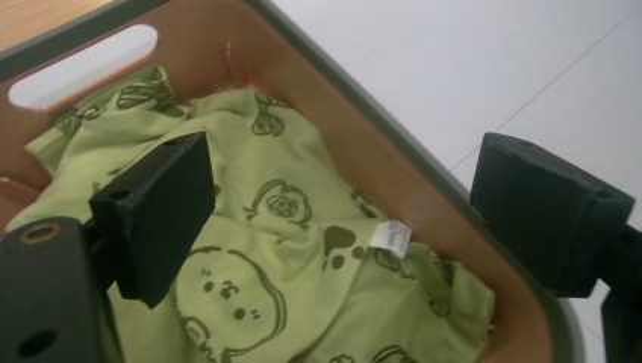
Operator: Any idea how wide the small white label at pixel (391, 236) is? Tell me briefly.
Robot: 0.7 inches
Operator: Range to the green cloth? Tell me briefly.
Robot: Around 6.9 inches.
